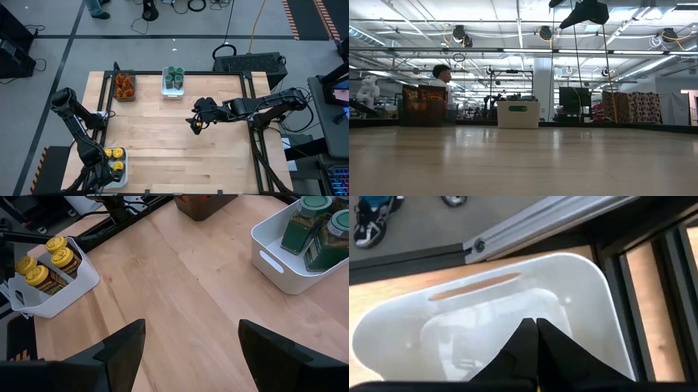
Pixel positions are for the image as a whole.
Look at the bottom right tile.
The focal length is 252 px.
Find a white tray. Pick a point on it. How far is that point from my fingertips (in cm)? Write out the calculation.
Where the fingertips would meet: at (536, 332), depth ≈ 11.0 cm
White tray: at (589, 301), depth ≈ 15.7 cm
Forward = object depth - fingertip depth = 15.7 - 11.0 = 4.7 cm
Right of the fingertips ≈ 3.7 cm
Down from the fingertips ≈ -1.1 cm
Total distance = √(forward² + right² + down²) = √(4.7² + 3.7² + (-1.1)²) = 6.1 cm
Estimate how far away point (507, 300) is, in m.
0.20
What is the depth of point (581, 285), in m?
0.15
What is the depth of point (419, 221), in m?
1.01
